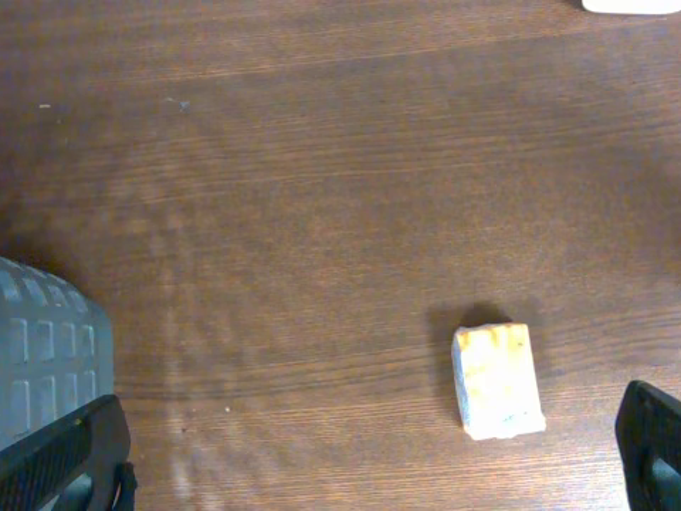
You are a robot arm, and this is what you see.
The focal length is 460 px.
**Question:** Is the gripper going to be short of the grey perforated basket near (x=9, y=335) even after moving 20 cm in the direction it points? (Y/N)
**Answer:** N

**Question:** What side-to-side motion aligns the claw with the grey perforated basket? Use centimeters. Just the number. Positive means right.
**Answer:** -18.5

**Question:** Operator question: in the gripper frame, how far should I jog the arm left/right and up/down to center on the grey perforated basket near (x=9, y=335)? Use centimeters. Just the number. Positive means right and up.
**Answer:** -18.5, -7.1

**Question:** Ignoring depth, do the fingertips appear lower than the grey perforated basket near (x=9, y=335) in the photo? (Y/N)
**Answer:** Y

